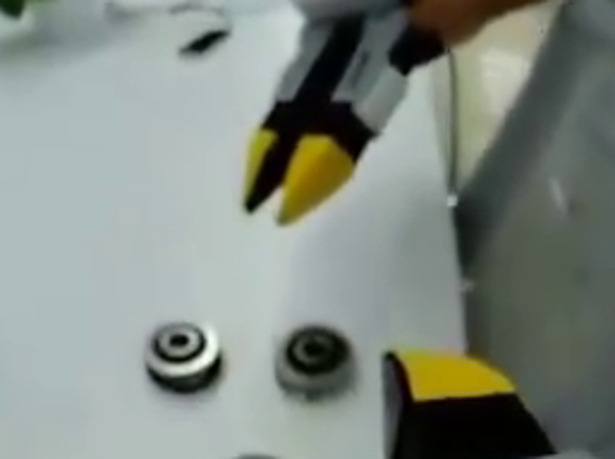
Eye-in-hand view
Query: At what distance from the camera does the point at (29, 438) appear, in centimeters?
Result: ~22.5 cm.
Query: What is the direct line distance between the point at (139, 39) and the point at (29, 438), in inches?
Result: ~28.4 in.
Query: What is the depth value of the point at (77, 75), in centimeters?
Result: ~64.4 cm.
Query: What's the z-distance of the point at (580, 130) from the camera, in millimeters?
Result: ~307 mm.
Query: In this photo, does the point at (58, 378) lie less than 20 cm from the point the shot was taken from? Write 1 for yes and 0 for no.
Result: 0
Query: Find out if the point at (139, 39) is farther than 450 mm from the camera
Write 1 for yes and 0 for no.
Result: 1
